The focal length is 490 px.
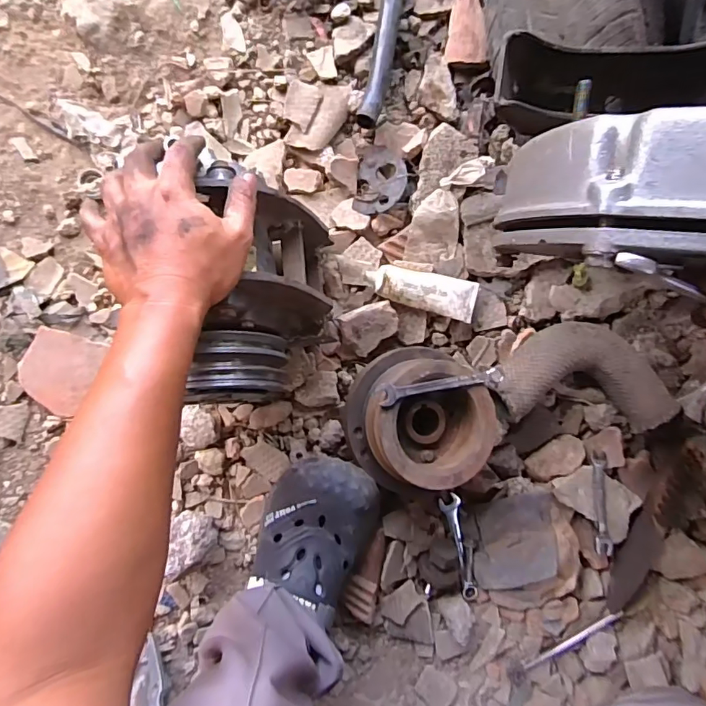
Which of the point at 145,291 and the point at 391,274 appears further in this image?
the point at 391,274

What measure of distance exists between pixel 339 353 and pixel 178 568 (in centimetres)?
28.3

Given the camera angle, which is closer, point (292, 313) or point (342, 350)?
point (292, 313)

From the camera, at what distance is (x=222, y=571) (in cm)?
57.4

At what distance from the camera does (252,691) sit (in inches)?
10.24

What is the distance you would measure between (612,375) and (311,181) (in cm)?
39.9

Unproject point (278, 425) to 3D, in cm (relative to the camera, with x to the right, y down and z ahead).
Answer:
(-8.5, 8.3, 56.8)

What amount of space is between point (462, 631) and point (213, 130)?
24.94 inches

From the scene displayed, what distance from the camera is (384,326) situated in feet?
1.819

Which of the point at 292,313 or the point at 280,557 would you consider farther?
the point at 280,557

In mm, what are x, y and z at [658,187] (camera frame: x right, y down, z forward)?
(134, -72, 216)

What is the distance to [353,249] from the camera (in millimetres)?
556

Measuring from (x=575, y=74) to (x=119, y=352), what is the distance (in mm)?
404

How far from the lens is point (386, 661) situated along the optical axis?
0.601 meters

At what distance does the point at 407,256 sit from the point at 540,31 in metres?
0.240

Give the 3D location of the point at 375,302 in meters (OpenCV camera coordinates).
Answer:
(0.025, -0.056, 0.552)

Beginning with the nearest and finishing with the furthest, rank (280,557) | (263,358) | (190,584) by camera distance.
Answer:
(263,358)
(280,557)
(190,584)

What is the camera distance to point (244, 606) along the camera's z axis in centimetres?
41.6

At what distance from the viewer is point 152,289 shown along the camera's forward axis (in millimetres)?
321

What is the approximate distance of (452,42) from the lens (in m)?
0.543

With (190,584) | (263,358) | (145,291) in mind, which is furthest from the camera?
(190,584)

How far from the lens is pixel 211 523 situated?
55.2 cm

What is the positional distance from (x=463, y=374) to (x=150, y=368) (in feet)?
1.016
